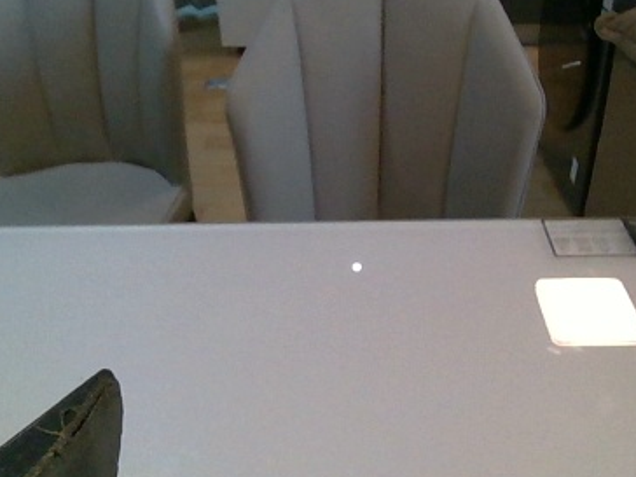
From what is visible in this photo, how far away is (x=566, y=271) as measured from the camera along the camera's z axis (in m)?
0.75

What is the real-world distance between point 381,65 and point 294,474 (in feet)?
2.16

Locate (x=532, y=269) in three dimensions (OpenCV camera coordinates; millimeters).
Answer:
(238, 35, 763)

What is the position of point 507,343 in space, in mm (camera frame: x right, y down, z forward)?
(181, 100, 656)

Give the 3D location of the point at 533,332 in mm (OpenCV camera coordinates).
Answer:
(210, 92, 666)

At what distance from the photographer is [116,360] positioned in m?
0.67

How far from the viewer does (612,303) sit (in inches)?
27.51

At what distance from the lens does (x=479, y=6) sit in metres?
0.97

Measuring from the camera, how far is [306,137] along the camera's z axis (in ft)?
3.38

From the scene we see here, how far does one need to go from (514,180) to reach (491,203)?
0.171ft

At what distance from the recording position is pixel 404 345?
66.2 centimetres

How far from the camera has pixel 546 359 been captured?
2.080 ft

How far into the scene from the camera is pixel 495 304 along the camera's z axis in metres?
0.71

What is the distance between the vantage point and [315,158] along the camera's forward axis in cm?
104.1
